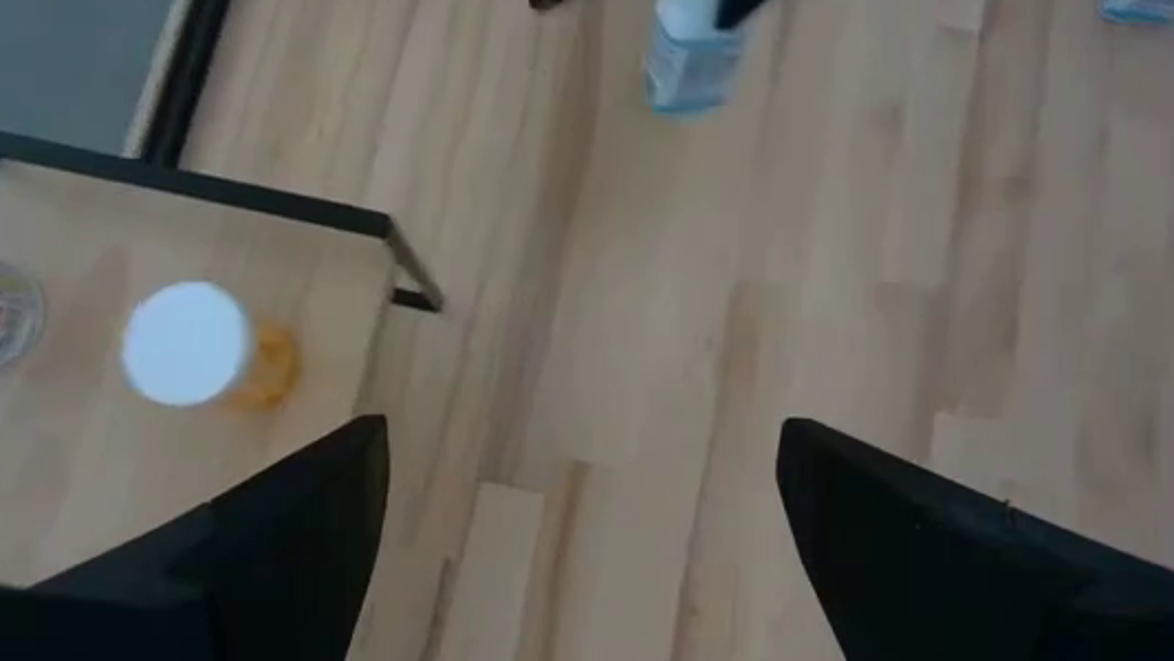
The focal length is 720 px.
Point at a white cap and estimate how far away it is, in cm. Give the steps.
Position in the image: (188, 338)
Edges: (124, 344), (252, 344)
Size in pixels = 252 - 124 = 128 px
Physical size ~ 4.6 cm
Depth = focal length * physical size / size in pixels = 720 * 4.6 / 128 = 25.9 cm
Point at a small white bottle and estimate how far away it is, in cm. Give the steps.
Position in the image: (692, 58)
Edges: (655, 33), (743, 33)
Size in pixels = 743 - 655 = 88 px
Physical size ~ 4.8 cm
Depth = focal length * physical size / size in pixels = 720 * 4.8 / 88 = 39.3 cm
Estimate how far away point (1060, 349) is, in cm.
46.0
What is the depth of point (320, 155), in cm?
48.9
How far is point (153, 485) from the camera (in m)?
0.307
